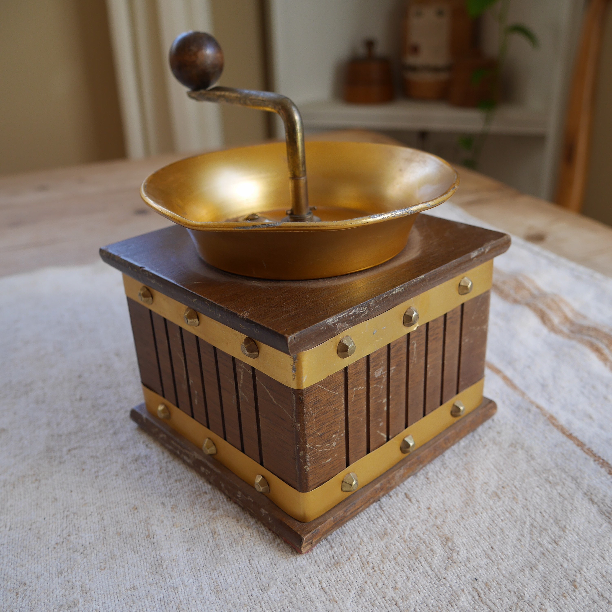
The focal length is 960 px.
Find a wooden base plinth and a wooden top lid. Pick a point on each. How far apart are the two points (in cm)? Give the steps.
Wooden base plinth: pixel (335, 514), depth ≈ 38.7 cm
Wooden top lid: pixel (305, 300), depth ≈ 36.4 cm
Offset in the image plane ≈ 8.7 cm
Depth offset = 38.7 − 36.4 = 2.3 cm
Distance = √(offset in the image plane² + depth offset²) = √(8.7² + 2.3²) = 9.0 cm
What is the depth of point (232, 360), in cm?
38.1
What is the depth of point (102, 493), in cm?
41.7
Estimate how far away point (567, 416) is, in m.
0.454
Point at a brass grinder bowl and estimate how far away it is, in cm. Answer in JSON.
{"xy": [336, 190], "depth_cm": 44.1}
